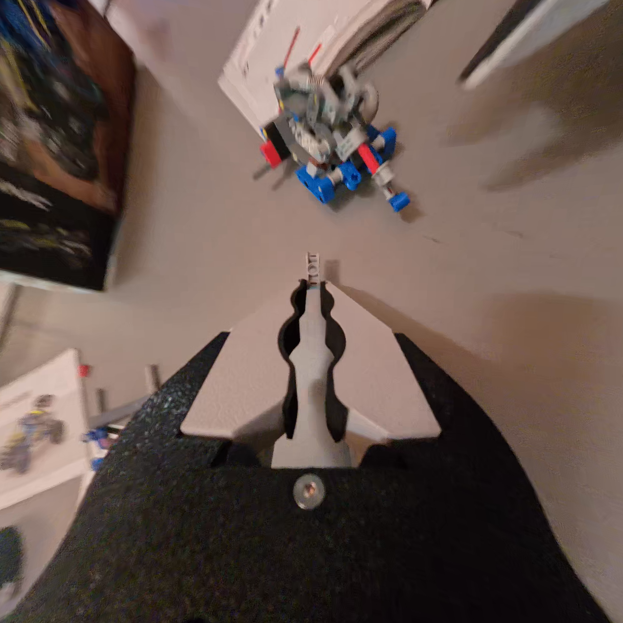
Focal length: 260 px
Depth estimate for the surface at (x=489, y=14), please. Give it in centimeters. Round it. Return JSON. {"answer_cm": 16}
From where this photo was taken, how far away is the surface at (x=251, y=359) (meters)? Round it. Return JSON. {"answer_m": 0.09}
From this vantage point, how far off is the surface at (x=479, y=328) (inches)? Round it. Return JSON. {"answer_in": 5}
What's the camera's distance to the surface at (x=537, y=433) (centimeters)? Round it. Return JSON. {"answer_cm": 12}
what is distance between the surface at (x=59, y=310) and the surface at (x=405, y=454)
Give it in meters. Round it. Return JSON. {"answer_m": 0.33}
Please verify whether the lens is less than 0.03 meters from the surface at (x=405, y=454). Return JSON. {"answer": false}
